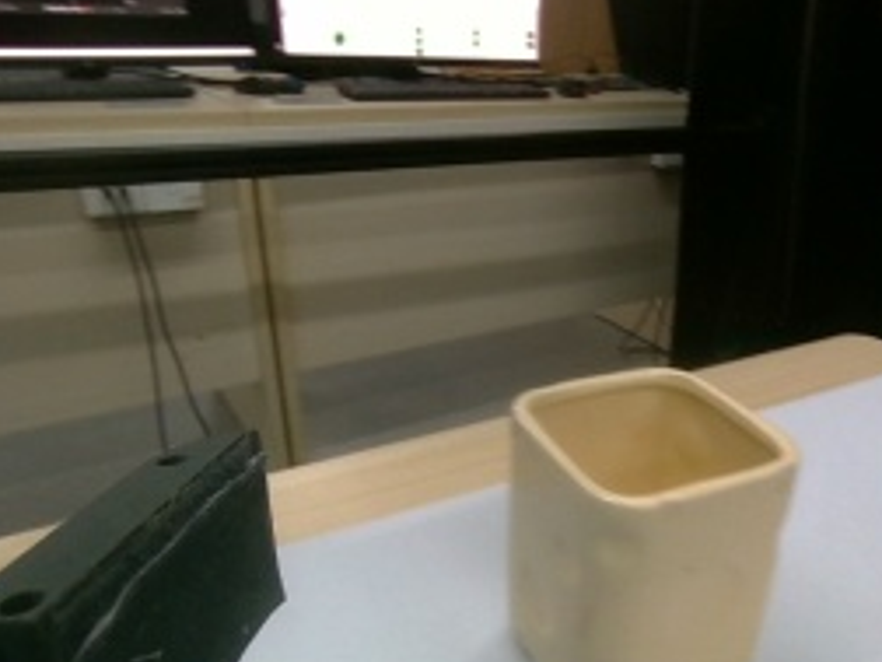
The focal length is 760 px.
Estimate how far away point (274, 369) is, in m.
1.475
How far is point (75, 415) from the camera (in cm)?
129.1
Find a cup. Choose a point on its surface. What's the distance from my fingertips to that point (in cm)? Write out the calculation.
Where the fingertips would meet: pixel (618, 456), depth ≈ 11.4 cm
Cup: pixel (652, 548), depth ≈ 23.1 cm
Ahead = object depth - fingertip depth = 23.1 - 11.4 = 11.7 cm
Right of the fingertips ≈ 2.0 cm
Down from the fingertips ≈ 3.5 cm
Straight-line distance = √(ahead² + right² + down²) = √(11.7² + 2.0² + 3.5²) = 12.4 cm
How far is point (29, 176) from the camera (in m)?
0.831
